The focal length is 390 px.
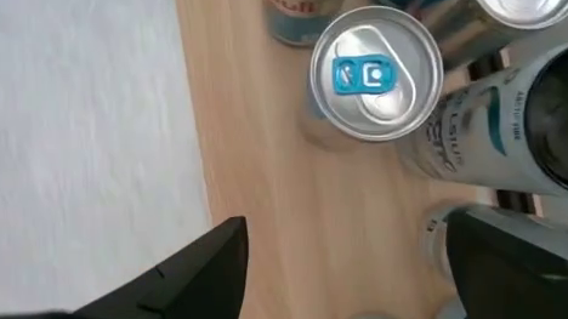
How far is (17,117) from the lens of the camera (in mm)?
332

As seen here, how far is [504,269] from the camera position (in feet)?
0.257

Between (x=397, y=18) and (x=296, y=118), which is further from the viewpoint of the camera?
(x=296, y=118)

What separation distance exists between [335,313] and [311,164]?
11.1 centimetres

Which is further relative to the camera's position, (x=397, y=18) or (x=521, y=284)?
(x=397, y=18)

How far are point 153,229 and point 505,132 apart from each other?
27.5 centimetres

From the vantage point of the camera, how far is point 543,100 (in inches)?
5.26

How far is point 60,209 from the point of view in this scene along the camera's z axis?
0.331 meters

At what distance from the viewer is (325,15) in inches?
8.78

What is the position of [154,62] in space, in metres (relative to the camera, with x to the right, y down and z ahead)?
(-0.105, -0.079, 0.332)

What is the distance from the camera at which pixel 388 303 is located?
282mm

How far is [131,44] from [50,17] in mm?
68

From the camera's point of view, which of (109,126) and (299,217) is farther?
(109,126)

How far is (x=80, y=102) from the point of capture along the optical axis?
33.2 centimetres

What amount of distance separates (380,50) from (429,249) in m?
0.172

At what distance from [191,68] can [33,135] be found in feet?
0.497

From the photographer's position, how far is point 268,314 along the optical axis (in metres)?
0.284

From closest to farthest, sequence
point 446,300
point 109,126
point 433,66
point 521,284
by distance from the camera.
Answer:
point 521,284 → point 433,66 → point 446,300 → point 109,126

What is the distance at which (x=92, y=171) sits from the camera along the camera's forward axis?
33.2 cm

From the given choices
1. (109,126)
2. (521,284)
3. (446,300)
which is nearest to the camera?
(521,284)

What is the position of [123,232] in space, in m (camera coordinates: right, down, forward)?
(-0.132, 0.061, 0.331)

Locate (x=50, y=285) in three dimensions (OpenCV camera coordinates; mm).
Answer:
(-192, 104, 331)

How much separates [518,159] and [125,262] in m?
0.301
